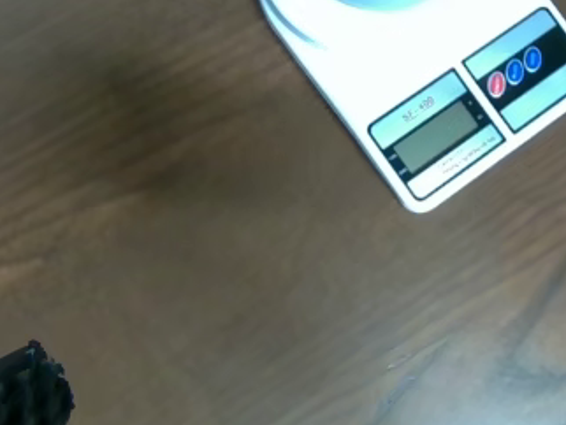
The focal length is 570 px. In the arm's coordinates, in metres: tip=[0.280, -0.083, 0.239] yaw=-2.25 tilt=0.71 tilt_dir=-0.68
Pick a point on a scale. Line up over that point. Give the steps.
Scale: at (449, 74)
Spot straight below the gripper: (336, 349)
Offset right in the picture ≈ 0.067 m
Offset up in the picture ≈ 0.162 m
Picture right, in the arm's axes = (cos(yaw), sin(yaw)) = (cos(-2.25), sin(-2.25)) = (-0.628, -0.778)
Picture up, in the arm's axes = (-sin(yaw), cos(yaw)) = (0.778, -0.628)
Move = offset right * picture right + offset up * picture up = 0.067 * (-0.628, -0.778) + 0.162 * (0.778, -0.628) = (0.084, -0.154) m
New position = tip + move = (0.280, -0.083) + (0.084, -0.154) = (0.364, -0.237) m
Distance to move = sqrt(0.084^2 + (-0.154)^2) = 0.175 m
Lined up before moving (within 0.02 m)? 0.175 >= 0.02, so no
